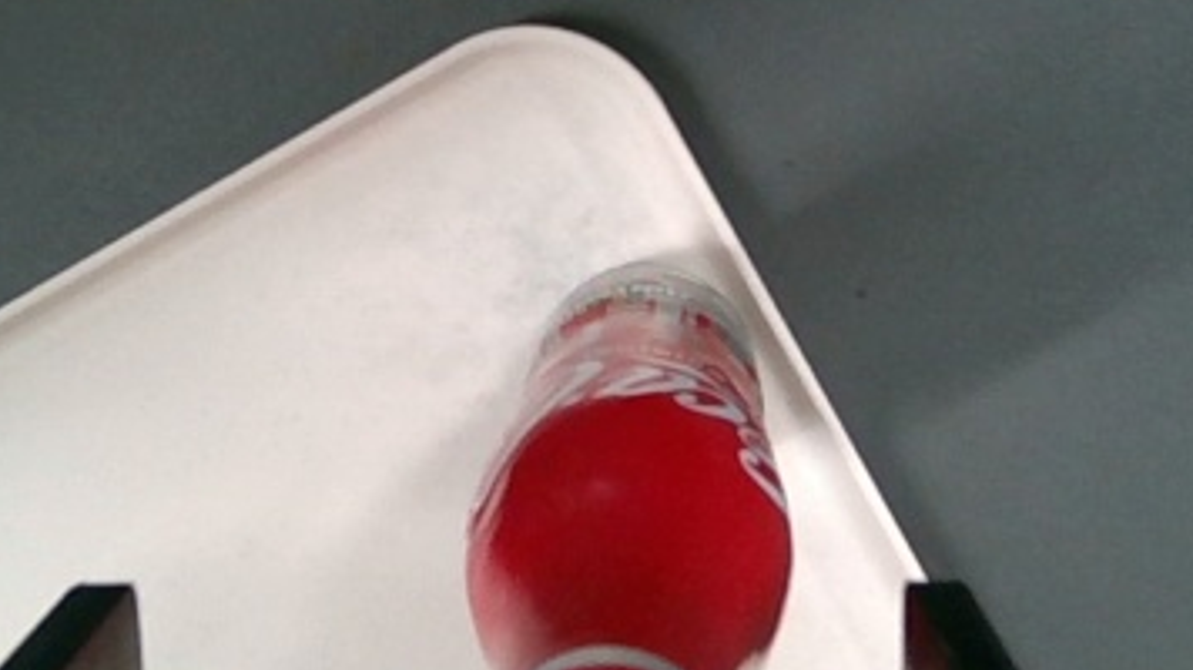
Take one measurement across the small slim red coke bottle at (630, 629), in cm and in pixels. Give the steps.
True span ~ 4.3 cm
Edges: (477, 629), (775, 629)
Span in the image = 775 - 477 = 298 px
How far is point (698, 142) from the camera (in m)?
0.299
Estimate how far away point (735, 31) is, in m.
0.296
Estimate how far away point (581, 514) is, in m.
0.183
